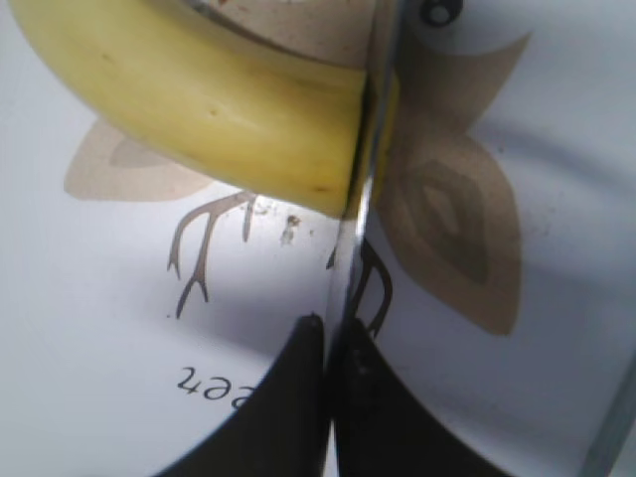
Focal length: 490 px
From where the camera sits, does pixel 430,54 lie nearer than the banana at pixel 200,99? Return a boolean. False
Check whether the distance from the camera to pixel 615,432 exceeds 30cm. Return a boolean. False
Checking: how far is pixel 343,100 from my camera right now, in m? 0.092m.
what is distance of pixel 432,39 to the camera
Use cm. 11.7cm.
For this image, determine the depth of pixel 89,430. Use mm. 147mm.
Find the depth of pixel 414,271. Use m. 0.131m.
